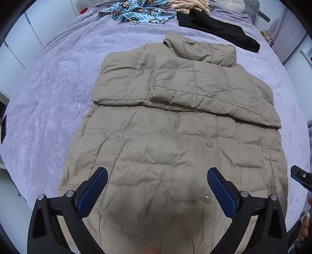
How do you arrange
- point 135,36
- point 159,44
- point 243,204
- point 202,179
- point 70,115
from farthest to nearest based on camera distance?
point 135,36, point 159,44, point 70,115, point 202,179, point 243,204

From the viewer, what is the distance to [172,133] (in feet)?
0.697

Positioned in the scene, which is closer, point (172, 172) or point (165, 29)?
point (172, 172)

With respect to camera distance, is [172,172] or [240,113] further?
[240,113]

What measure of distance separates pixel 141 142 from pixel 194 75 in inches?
7.36

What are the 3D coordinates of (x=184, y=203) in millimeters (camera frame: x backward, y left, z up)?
(-164, -43, -108)

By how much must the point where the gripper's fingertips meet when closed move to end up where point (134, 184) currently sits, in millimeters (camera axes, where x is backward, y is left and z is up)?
(-46, 34, -44)

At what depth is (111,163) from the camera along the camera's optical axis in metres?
0.186

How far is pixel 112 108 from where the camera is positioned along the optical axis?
0.230m

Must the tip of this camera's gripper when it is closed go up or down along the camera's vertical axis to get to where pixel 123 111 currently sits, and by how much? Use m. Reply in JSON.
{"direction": "up", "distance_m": 0.078}

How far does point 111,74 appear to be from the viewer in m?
0.237

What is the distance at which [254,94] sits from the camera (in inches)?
8.89

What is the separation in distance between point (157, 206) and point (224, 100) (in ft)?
0.780

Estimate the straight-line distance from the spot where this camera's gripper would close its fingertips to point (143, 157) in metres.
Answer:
0.064

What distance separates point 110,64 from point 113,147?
0.195 m

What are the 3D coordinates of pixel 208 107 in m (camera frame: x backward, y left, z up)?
(-0.227, -0.104, 0.053)

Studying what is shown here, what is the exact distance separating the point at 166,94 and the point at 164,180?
0.497 feet

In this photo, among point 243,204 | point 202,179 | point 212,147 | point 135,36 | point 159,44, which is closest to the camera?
point 243,204

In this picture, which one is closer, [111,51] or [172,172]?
[172,172]

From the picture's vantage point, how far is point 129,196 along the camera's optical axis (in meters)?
0.168

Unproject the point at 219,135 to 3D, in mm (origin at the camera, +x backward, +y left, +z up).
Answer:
(-221, -124, -2)

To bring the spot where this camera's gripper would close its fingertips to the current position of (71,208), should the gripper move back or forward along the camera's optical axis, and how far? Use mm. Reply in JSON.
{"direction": "back", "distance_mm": 82}

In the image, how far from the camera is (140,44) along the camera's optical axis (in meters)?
0.325

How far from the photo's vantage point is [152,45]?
27.7cm

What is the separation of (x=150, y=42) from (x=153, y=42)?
1.2 centimetres

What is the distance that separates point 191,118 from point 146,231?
21.7 cm

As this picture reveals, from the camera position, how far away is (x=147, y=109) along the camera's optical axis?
0.758 ft
